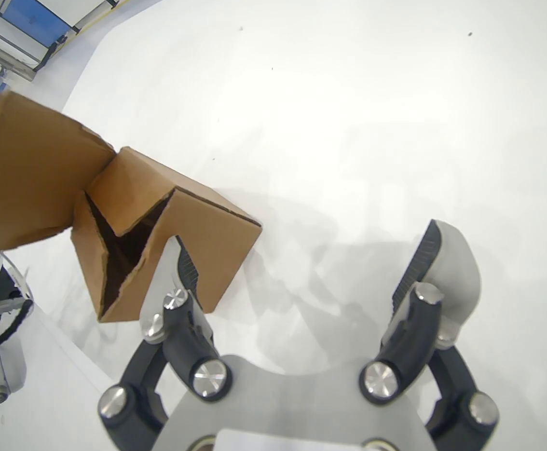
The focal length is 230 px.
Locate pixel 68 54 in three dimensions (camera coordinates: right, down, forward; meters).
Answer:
(-3.241, -2.697, 3.609)

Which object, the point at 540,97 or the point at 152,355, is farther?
the point at 540,97

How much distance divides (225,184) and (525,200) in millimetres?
210

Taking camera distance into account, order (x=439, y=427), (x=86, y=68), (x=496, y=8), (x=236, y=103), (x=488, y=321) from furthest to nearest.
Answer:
(x=86, y=68)
(x=236, y=103)
(x=496, y=8)
(x=488, y=321)
(x=439, y=427)

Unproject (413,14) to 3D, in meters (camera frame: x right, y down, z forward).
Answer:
(0.117, -0.178, 0.179)

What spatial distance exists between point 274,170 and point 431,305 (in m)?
0.155

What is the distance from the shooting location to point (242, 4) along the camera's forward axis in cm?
31.3

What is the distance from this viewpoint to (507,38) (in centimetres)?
13.7

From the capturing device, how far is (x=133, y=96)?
37.8 centimetres

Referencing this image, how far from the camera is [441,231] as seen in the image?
85 millimetres

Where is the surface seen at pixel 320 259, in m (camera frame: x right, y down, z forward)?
(0.034, 0.023, 0.157)

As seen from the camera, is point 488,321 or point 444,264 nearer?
point 444,264

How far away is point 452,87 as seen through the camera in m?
0.147

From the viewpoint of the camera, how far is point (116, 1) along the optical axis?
3336 mm

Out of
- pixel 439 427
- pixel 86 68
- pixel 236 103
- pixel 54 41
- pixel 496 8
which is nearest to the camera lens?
pixel 439 427

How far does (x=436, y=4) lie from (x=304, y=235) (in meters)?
0.220

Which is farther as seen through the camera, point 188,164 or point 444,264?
point 188,164

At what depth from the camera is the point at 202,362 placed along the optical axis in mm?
65

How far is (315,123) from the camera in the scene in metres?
0.193

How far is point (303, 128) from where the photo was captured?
0.197m

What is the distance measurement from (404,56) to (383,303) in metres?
0.188

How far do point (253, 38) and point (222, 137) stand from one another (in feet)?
0.462

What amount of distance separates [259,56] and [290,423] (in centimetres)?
31.2
